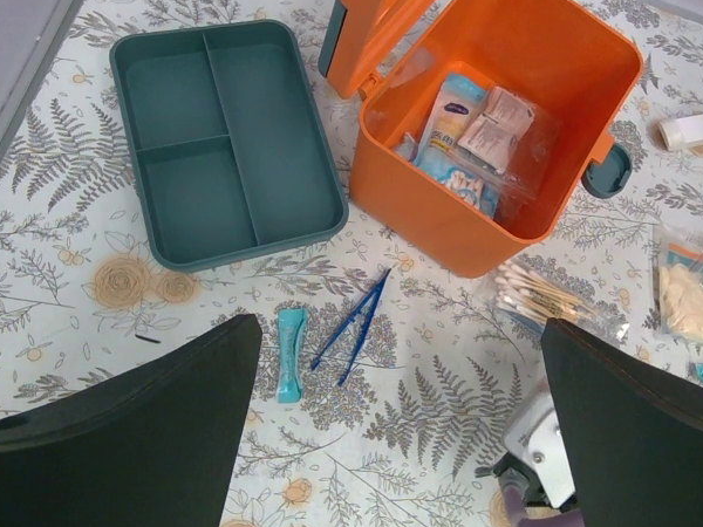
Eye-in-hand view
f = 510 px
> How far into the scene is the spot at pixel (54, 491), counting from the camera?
Roughly 6.8 centimeters from the viewpoint.
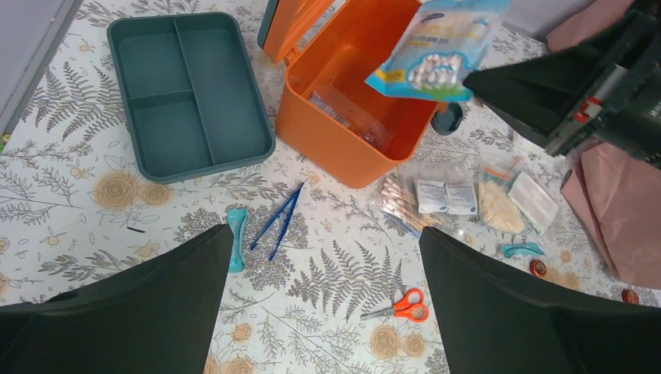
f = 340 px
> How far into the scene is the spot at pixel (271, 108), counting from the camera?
Roughly 45.7 centimeters from the viewpoint.
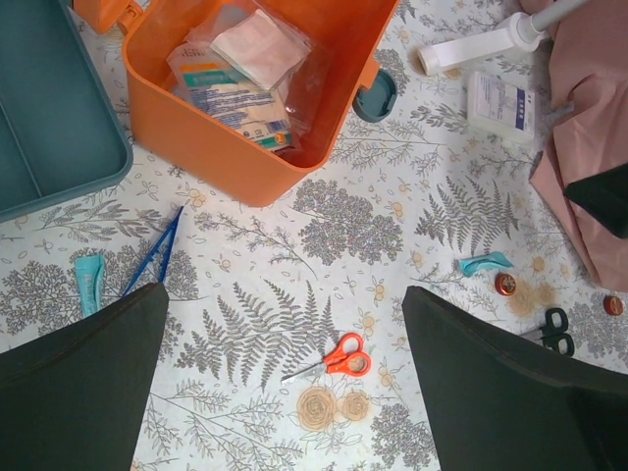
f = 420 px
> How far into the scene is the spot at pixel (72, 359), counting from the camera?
Roughly 8.2 centimeters from the viewpoint.
